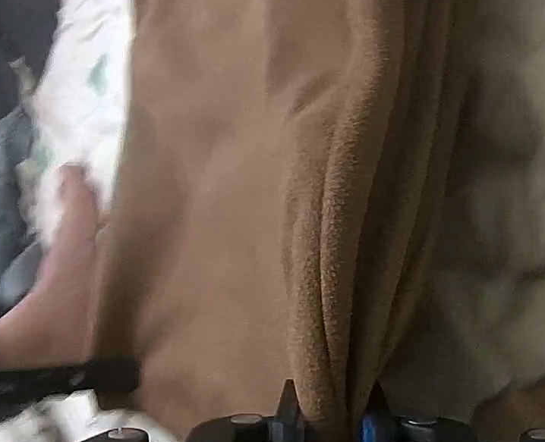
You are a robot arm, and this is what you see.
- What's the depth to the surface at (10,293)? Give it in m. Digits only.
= 0.718
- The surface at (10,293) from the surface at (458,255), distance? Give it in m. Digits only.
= 0.694
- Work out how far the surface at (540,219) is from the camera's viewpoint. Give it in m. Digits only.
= 0.151
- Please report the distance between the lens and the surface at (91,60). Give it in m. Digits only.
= 0.562
